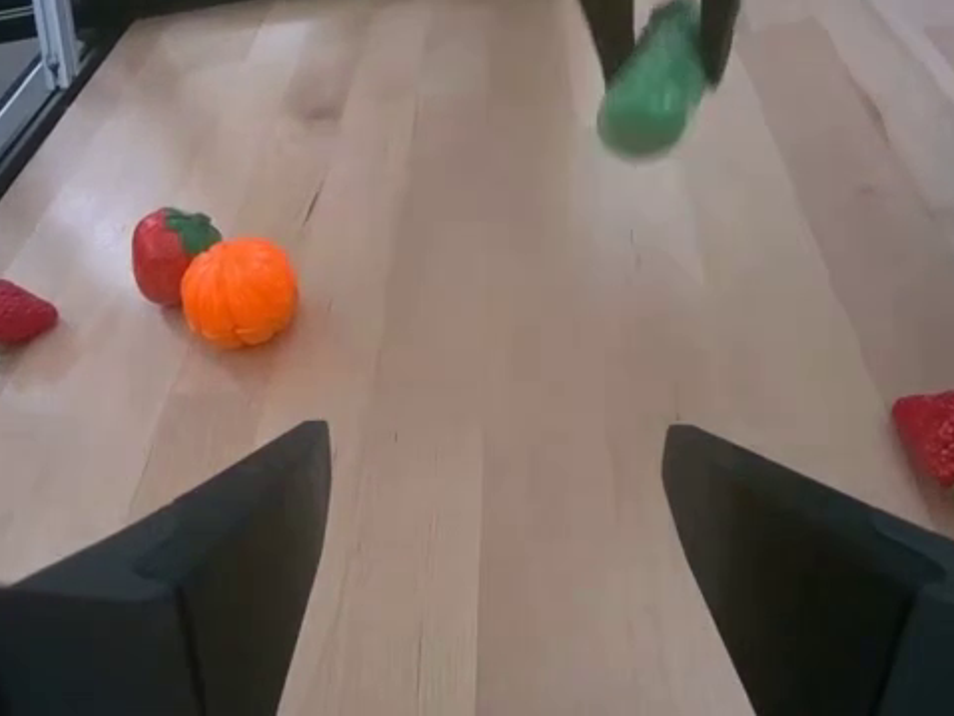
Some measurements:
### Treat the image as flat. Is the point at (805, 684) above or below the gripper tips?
The point at (805, 684) appears below the gripper tips in the image.

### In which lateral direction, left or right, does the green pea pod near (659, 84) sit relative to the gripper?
Easy: right.

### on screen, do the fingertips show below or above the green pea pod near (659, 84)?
In the picture, the fingertips are below the green pea pod near (659, 84).

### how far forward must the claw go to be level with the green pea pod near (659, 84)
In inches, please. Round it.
That'd be 5in.

